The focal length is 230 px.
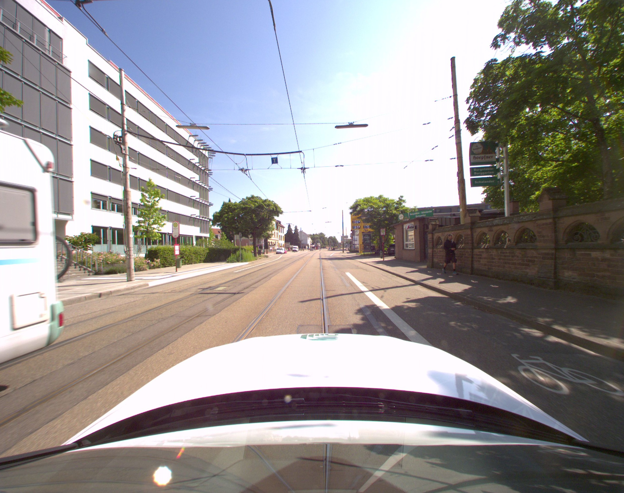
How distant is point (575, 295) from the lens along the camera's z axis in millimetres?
5734

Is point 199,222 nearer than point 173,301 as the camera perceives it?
No

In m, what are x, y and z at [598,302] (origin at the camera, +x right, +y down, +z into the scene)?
(6.22, 1.25, 5.14)

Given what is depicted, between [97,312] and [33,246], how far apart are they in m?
1.21

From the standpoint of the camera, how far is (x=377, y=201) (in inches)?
1364

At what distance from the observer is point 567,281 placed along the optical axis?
6.24 meters

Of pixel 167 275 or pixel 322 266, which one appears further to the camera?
pixel 322 266

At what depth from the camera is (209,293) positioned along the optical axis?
8582 mm

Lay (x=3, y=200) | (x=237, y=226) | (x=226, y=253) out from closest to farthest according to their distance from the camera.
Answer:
(x=3, y=200) < (x=226, y=253) < (x=237, y=226)

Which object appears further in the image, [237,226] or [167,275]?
[237,226]

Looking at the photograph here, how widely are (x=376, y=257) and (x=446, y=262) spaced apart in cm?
1845

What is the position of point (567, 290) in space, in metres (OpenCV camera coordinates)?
(6.70, 1.20, 6.23)

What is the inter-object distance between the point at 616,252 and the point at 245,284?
1150 centimetres

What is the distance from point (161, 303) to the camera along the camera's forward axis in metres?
7.25

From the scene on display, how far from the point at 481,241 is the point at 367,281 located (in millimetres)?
5056

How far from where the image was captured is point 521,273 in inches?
302

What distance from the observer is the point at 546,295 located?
607 cm

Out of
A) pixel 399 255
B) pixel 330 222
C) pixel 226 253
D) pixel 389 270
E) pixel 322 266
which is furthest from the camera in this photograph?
pixel 330 222

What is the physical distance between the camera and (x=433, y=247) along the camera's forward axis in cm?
1349

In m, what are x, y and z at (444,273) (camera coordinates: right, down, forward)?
(6.08, 1.34, 11.11)

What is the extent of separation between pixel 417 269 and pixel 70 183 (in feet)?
46.8

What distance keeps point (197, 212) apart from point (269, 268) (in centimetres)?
2889

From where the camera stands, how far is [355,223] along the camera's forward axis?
4419cm
